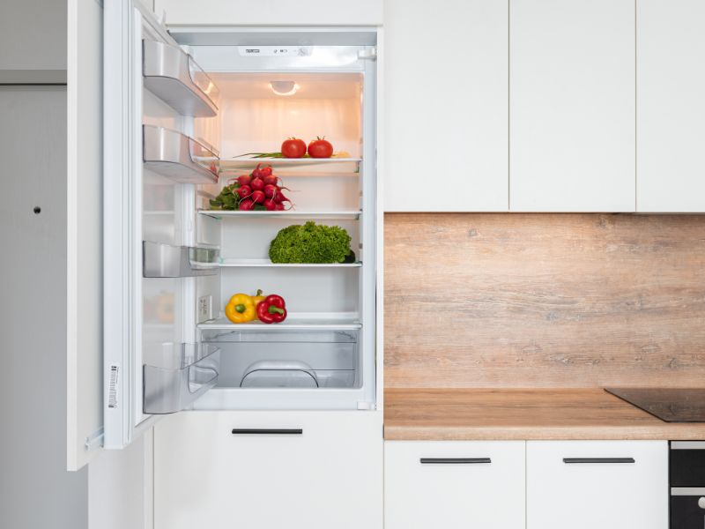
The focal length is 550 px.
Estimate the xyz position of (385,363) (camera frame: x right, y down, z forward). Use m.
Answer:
(0.13, 0.39, 2.18)

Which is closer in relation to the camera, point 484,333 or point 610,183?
point 610,183

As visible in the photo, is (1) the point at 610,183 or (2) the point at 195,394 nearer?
(2) the point at 195,394

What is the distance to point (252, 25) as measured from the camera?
5.48 ft

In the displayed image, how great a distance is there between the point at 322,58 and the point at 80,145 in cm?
88

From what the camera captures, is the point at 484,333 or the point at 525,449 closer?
the point at 525,449

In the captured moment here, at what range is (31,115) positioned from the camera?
2.33 metres

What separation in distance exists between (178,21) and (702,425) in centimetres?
198

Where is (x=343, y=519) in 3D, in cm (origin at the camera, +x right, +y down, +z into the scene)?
(-3, 76, 164)

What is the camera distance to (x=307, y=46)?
175 cm

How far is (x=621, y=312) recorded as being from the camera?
2.20 metres

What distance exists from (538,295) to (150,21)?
65.5 inches

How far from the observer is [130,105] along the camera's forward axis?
4.06 ft

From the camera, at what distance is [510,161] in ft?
6.05

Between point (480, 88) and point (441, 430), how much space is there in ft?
3.65

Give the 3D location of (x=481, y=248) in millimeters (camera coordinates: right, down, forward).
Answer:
(516, -65, 2188)

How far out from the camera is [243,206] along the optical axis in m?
1.83

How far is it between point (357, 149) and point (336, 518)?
49.3 inches

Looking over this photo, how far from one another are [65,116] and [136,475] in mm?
1563

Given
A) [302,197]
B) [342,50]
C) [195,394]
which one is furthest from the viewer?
[302,197]

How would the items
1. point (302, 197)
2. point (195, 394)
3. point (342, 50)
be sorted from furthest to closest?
point (302, 197)
point (342, 50)
point (195, 394)

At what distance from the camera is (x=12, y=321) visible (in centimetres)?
234

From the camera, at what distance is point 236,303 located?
6.32ft
